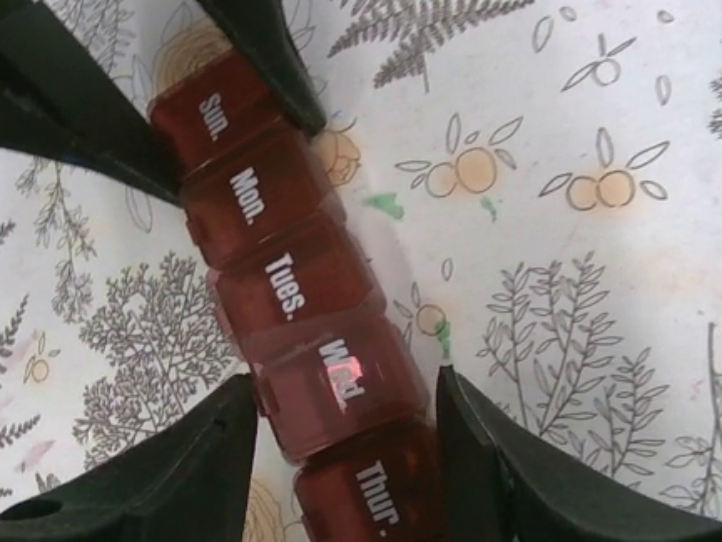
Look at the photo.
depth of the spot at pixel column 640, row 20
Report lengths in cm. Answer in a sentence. In this image, the depth of the spot at pixel column 640, row 20 is roughly 17.3cm.
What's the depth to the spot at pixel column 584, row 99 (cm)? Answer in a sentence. The z-distance from the camera to the spot at pixel column 584, row 99 is 17.5cm.
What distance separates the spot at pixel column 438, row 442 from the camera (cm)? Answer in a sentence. From the lens, the spot at pixel column 438, row 442 is about 14.3cm away.
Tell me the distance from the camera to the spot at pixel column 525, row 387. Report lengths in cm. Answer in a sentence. The estimated depth of the spot at pixel column 525, row 387 from the camera is 16.9cm.
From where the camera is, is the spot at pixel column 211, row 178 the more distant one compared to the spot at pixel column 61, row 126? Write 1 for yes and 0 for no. 1
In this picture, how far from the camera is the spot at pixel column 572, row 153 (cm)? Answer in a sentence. The camera depth at the spot at pixel column 572, row 153 is 17.4cm.
